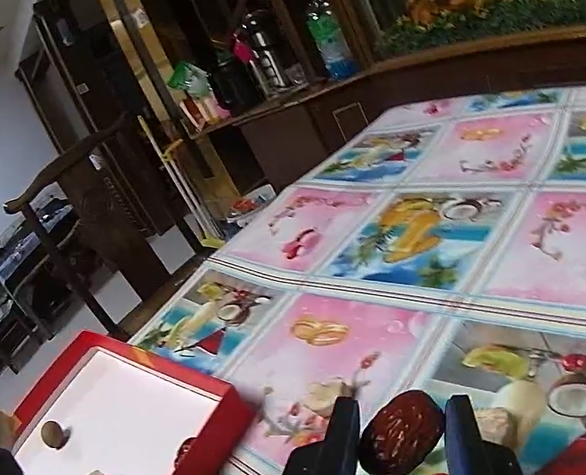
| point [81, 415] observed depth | 13.2 in. |
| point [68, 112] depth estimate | 169.4 in. |
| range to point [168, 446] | 10.3 in. |
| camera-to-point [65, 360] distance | 15.6 in. |
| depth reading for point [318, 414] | 9.1 in. |
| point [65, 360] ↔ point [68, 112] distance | 189.0 in. |
